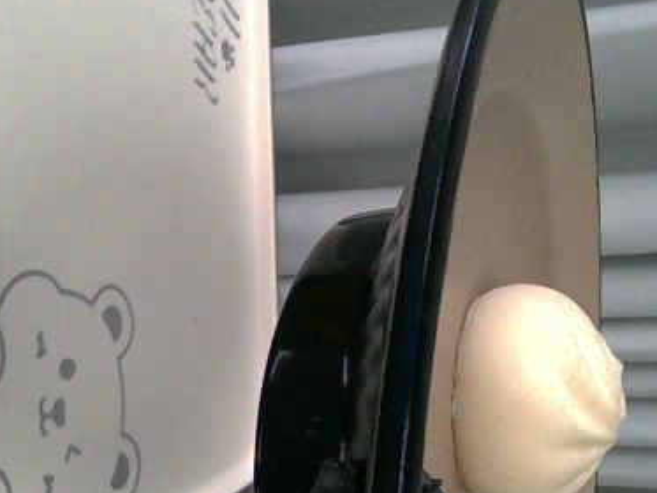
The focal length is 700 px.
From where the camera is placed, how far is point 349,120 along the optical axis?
528 millimetres

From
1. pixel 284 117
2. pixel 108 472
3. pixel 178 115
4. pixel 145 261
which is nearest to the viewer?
pixel 108 472

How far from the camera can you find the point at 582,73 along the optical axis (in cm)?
20.5

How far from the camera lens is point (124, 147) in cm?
34.1

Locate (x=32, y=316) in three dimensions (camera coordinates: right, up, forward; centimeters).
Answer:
(-11.4, -2.7, 26.3)

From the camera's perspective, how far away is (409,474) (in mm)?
75

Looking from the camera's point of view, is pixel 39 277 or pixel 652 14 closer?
pixel 39 277

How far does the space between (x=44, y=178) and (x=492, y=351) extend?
19.6 centimetres

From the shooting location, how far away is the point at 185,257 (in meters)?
0.398

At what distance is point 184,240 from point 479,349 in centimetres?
26.1

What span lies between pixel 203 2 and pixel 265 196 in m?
0.133

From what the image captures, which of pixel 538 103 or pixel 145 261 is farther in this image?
pixel 145 261

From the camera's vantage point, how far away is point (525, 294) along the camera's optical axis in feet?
0.575

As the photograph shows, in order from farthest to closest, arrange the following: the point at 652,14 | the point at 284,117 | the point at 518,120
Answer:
the point at 284,117 → the point at 652,14 → the point at 518,120

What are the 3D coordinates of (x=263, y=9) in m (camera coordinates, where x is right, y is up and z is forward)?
(-0.047, 0.169, 0.523)

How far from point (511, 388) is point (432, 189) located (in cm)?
9.1

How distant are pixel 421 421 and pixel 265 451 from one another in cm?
6.1

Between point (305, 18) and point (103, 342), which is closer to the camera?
point (103, 342)

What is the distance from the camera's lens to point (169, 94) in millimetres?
396

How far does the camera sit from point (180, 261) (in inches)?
15.36

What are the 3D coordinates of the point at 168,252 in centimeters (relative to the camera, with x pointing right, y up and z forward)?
(-8.6, -0.4, 37.7)

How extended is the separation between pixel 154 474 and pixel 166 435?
0.023 meters

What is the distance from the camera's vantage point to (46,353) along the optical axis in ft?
0.882
